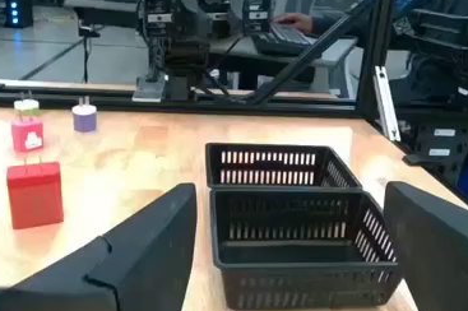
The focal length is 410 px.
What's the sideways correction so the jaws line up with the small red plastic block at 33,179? left 21.2 cm
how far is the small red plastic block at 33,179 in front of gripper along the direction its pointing 24.2 cm
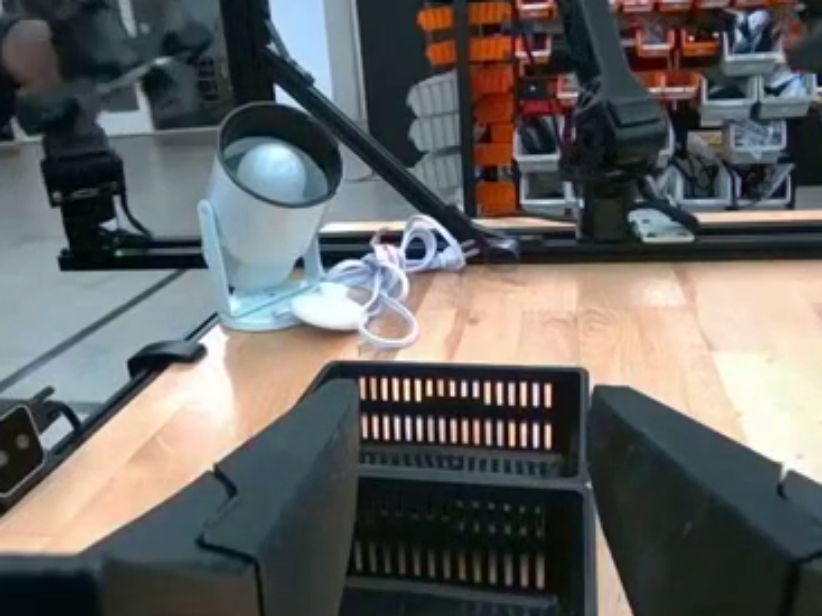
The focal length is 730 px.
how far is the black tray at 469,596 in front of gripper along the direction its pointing 15.6 cm
